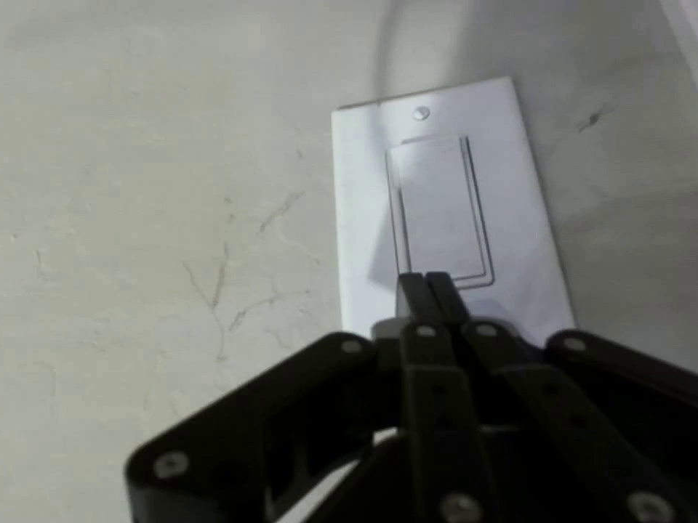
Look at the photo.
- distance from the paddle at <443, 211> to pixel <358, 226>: 35 mm
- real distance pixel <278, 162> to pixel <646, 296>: 158 mm
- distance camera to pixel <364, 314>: 206 mm
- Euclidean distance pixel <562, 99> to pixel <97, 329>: 221 mm
